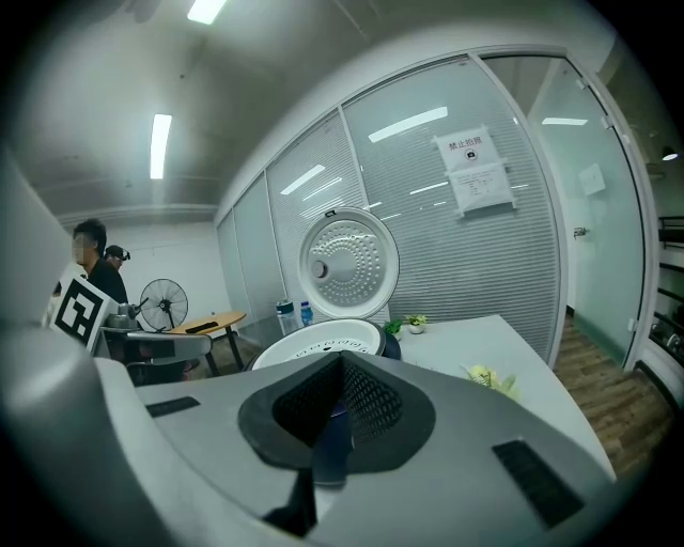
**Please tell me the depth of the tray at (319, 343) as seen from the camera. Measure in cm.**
35 cm

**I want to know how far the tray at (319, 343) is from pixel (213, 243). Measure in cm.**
359 cm

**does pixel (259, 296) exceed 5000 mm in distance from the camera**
no

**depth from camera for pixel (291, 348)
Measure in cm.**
33 cm

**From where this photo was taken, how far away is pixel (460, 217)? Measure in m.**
0.73 m

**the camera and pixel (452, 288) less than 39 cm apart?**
no

